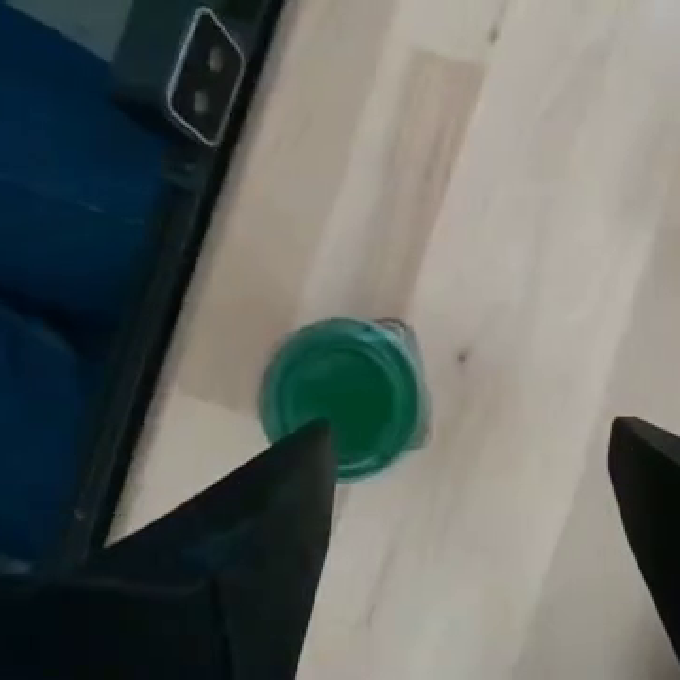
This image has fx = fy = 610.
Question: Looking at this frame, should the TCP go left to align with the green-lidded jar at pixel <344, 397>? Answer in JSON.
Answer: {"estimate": true}

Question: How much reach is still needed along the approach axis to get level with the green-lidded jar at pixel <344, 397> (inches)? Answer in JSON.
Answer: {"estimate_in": 2.1}

